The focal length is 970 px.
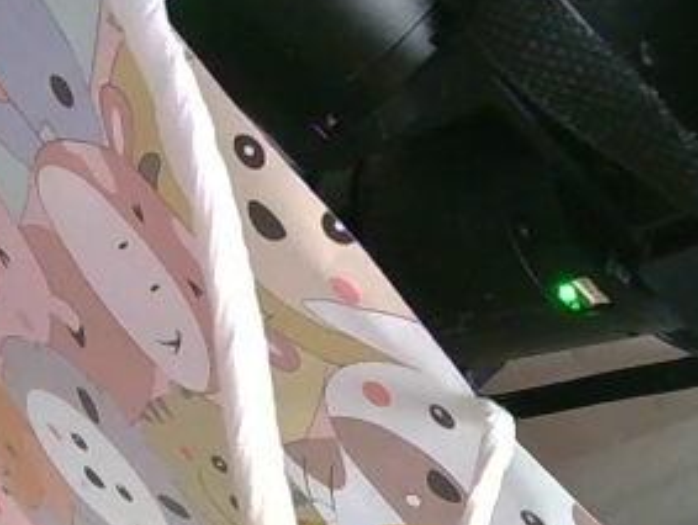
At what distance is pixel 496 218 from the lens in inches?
6.47

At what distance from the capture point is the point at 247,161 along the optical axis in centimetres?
14.0

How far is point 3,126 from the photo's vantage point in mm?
181

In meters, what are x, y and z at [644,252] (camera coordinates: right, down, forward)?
(0.043, -0.002, 0.140)

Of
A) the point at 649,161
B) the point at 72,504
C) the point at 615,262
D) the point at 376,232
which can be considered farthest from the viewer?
the point at 72,504

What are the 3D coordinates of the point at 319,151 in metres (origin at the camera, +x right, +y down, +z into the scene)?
(-0.005, -0.018, 0.157)

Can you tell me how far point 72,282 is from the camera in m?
0.194

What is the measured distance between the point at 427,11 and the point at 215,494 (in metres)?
0.107

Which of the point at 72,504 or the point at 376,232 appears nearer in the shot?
the point at 376,232

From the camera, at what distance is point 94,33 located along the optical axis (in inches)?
5.83

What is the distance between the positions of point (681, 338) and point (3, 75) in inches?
4.93

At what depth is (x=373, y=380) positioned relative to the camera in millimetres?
149

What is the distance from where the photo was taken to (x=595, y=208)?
0.495 feet

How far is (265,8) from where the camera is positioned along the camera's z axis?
0.464ft

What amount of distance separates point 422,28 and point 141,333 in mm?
82

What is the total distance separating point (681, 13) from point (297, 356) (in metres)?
0.081

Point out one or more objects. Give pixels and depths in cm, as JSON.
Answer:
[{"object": "bag", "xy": [20, 235], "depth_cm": 19.8}]

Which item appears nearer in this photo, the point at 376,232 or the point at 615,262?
the point at 615,262
